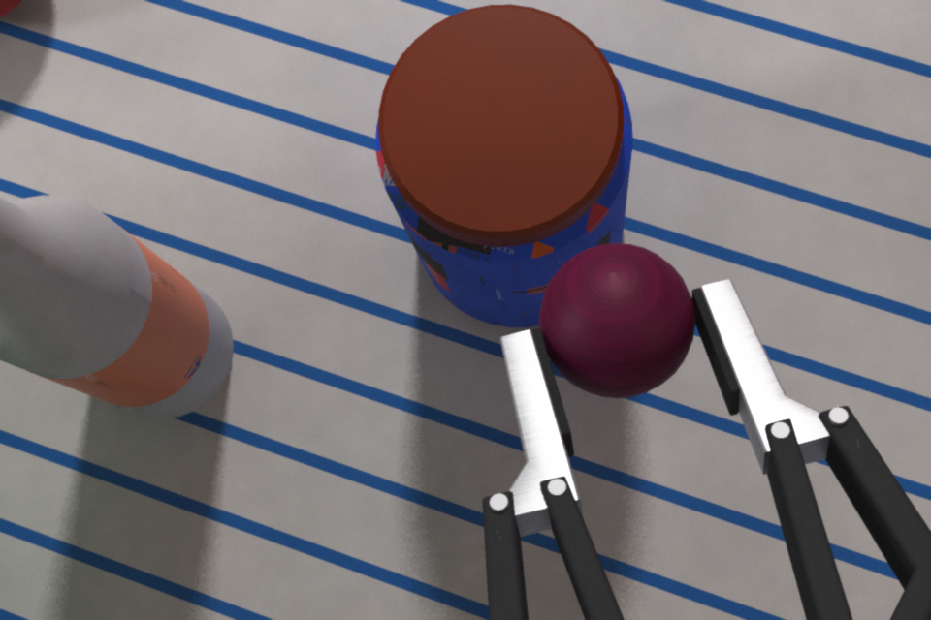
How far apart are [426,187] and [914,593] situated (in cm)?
20.6

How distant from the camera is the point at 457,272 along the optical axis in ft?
1.630

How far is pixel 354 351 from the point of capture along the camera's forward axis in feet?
1.934

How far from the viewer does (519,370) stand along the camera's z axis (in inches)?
14.48

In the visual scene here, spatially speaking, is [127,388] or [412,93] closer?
[412,93]

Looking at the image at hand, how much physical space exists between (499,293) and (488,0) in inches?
6.64

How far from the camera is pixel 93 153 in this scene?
0.618 m

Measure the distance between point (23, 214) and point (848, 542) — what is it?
34.4 centimetres

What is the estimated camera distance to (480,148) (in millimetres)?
451

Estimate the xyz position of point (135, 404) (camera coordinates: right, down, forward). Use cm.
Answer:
(-13.1, 3.8, 54.5)

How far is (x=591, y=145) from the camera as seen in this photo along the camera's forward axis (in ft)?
1.469

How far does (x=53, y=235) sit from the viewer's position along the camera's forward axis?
1.405 feet

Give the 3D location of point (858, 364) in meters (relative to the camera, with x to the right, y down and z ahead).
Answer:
(0.163, 0.023, 0.570)

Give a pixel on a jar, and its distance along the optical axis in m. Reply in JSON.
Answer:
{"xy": [504, 155], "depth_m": 0.450}

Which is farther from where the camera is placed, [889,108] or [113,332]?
[889,108]

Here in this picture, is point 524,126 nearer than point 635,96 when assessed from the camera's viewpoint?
Yes

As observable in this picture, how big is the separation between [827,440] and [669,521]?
0.225 metres

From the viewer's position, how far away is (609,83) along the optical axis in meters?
0.451
